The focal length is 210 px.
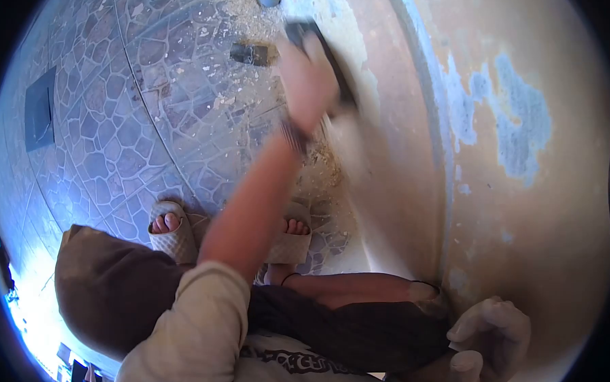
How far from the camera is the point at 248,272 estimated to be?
0.753ft

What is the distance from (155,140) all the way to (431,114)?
17.79 inches

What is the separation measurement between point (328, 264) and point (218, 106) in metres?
0.49

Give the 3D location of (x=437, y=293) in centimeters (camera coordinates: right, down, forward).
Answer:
(16.6, 13.0, 20.0)

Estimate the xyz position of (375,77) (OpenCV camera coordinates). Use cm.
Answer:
(7.2, -11.4, 17.9)

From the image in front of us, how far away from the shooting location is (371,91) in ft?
0.66

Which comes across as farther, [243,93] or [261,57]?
[243,93]

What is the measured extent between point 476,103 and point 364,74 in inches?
5.34

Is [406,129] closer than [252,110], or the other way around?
[406,129]

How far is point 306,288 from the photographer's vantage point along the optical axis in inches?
14.97

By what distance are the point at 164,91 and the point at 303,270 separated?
0.56 metres

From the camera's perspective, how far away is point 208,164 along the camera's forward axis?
1.258 ft

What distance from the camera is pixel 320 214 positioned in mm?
497

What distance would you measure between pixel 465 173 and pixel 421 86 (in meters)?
0.07

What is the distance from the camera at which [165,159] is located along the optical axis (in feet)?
1.16

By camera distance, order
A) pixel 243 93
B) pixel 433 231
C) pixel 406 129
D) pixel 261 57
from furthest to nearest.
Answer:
pixel 243 93
pixel 261 57
pixel 433 231
pixel 406 129

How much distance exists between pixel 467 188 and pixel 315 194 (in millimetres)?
357

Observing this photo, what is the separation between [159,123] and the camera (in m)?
0.32

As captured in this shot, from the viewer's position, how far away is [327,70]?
0.20 m

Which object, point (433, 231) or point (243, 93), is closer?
point (433, 231)

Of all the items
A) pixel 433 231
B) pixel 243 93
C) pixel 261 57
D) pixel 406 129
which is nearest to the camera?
pixel 406 129

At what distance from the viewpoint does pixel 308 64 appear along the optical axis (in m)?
0.20

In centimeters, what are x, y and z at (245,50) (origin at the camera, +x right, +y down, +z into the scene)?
(-11.0, -25.4, 30.7)
